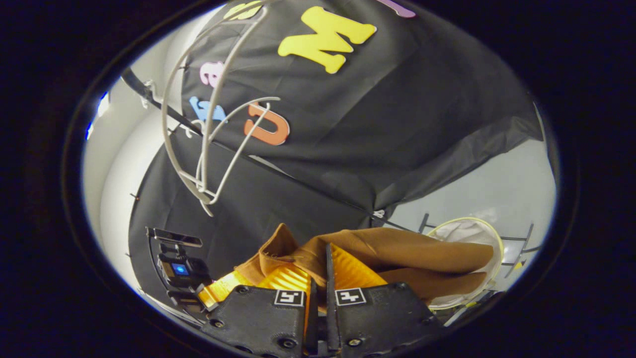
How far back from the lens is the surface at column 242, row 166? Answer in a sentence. The distance from the camera to the surface at column 242, row 166 is 34.4 inches.
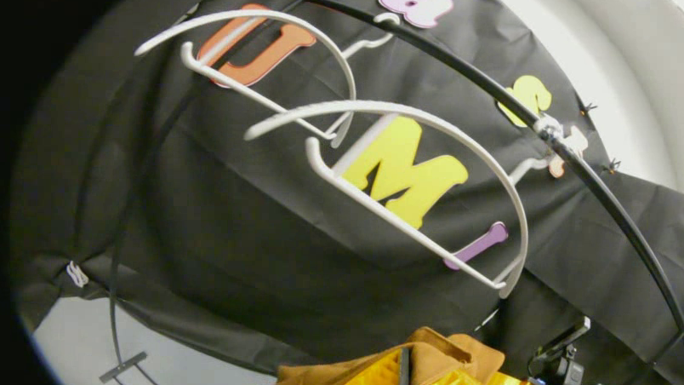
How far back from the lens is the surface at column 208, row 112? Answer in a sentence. The distance from the camera to the surface at column 208, row 112 is 26.5 inches.
